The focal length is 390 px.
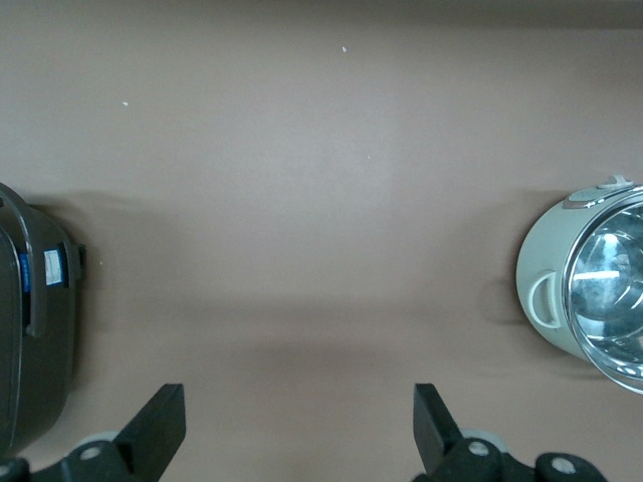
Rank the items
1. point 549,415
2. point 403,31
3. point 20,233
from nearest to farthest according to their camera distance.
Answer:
point 20,233 < point 403,31 < point 549,415

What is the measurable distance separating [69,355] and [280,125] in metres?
0.454

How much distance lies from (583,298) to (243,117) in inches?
22.05

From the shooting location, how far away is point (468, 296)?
0.601 m

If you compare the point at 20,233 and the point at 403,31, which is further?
the point at 403,31

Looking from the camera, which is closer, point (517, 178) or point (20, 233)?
point (20, 233)

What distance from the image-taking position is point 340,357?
604mm

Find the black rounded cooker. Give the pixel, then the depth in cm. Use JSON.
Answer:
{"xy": [30, 331], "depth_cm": 45.9}

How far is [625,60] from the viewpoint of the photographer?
1.905ft

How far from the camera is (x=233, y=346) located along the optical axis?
0.602 m

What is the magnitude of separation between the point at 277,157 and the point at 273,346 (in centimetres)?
29.0

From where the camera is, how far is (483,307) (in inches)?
23.71

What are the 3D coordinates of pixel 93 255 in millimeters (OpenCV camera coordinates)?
(-353, 15, 591)

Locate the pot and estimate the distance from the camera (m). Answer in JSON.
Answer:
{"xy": [543, 291], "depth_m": 0.497}

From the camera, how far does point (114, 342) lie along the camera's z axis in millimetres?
599

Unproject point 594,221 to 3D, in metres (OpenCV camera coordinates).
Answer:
(0.326, -0.029, 0.466)

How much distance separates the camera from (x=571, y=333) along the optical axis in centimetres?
47.6

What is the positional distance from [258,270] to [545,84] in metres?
0.516

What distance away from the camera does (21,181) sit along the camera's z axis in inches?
22.92
